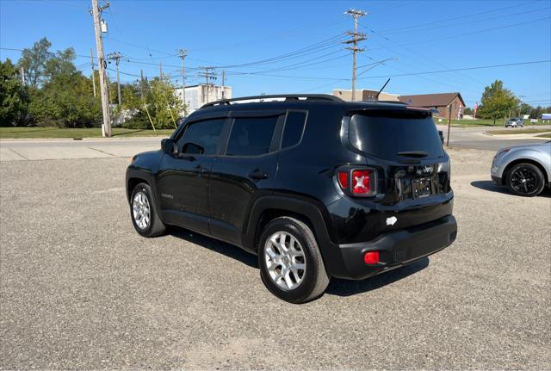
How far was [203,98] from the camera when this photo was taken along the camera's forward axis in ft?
222

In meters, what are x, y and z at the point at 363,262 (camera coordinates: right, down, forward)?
(0.68, 0.59, 3.20)

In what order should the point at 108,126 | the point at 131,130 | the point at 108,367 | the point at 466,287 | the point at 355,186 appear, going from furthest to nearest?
1. the point at 131,130
2. the point at 108,126
3. the point at 466,287
4. the point at 355,186
5. the point at 108,367

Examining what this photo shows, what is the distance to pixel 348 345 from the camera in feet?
9.86

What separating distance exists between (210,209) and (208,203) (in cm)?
7

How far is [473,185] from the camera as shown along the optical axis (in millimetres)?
10555

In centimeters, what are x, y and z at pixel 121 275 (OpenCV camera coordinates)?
(-160, 93, 431)

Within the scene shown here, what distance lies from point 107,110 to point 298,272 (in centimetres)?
2803

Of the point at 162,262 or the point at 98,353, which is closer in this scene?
the point at 98,353

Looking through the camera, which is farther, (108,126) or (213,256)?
(108,126)

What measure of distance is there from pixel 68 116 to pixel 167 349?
4654 centimetres

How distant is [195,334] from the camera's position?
3.14 meters

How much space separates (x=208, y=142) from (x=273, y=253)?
155cm

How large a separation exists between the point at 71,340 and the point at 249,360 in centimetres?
134

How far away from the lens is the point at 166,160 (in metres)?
5.11

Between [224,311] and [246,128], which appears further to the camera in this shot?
[246,128]

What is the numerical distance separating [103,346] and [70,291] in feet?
3.85

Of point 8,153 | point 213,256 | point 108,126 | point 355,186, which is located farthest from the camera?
point 108,126

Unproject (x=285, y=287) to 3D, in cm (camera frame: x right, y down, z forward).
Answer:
(9, 90, 366)

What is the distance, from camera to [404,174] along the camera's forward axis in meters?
3.42

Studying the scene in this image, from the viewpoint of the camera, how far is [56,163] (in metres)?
13.4

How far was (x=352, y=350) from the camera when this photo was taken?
2941 mm

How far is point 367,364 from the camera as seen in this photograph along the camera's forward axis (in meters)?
2.78
